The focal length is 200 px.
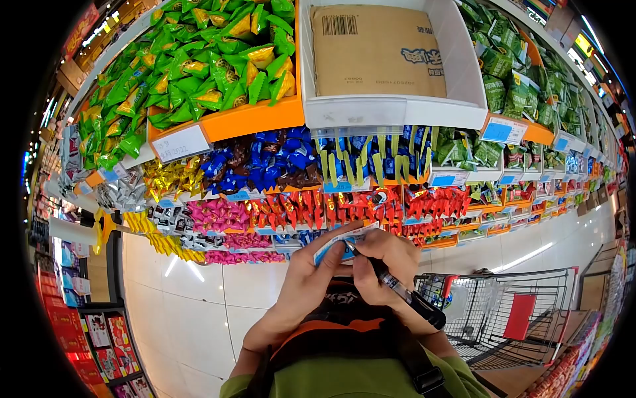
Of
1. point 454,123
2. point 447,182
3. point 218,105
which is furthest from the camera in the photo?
point 447,182

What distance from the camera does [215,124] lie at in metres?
0.186

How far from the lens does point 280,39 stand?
0.496 feet

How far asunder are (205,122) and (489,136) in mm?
347

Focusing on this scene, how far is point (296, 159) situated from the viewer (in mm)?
316

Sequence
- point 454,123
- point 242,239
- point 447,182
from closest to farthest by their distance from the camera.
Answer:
point 454,123
point 447,182
point 242,239

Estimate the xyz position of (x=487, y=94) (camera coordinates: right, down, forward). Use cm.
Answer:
(19.7, -13.2, 17.9)

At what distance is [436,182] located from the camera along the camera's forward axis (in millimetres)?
377

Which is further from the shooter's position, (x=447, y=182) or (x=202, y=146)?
(x=447, y=182)

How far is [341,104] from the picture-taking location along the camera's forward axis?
7.26 inches

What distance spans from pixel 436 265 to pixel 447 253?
0.438 feet

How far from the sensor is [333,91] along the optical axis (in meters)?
0.258

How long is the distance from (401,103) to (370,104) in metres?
0.032

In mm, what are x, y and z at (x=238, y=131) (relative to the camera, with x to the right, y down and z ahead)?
(-103, -73, 197)

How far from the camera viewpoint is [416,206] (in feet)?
1.680

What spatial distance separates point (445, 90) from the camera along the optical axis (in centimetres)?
24.9

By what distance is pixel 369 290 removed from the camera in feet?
0.597

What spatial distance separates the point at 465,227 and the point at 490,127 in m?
0.667

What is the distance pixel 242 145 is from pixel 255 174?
0.057 m

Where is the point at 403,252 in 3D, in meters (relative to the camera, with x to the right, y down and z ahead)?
(0.063, 0.049, 0.173)

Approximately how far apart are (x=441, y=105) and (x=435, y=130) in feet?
0.485
